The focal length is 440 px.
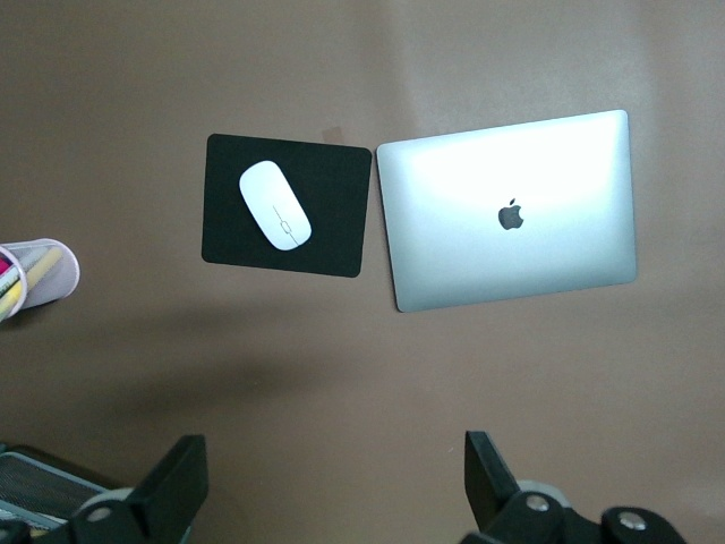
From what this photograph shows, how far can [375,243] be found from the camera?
554mm

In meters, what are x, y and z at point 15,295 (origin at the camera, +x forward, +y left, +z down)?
(0.478, 0.385, 0.020)

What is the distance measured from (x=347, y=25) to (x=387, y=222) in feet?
0.78

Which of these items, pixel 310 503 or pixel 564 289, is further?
pixel 310 503

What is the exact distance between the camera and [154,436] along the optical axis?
60.2cm

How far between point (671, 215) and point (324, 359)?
0.47 metres

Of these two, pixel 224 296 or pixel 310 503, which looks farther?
pixel 310 503

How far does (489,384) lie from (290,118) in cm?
42.4

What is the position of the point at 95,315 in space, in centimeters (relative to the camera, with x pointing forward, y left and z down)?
(58.0, 36.0, 5.2)

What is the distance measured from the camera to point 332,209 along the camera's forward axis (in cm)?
54.9

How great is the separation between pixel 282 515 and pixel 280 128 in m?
0.52

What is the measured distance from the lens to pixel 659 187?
1.750ft

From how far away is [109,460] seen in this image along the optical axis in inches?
23.99

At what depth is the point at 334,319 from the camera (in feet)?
1.87

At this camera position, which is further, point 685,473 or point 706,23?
point 685,473

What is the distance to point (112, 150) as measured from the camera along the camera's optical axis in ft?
1.80

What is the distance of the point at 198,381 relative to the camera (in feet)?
1.93

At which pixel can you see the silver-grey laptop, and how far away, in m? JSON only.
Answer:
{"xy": [510, 214], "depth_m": 0.538}
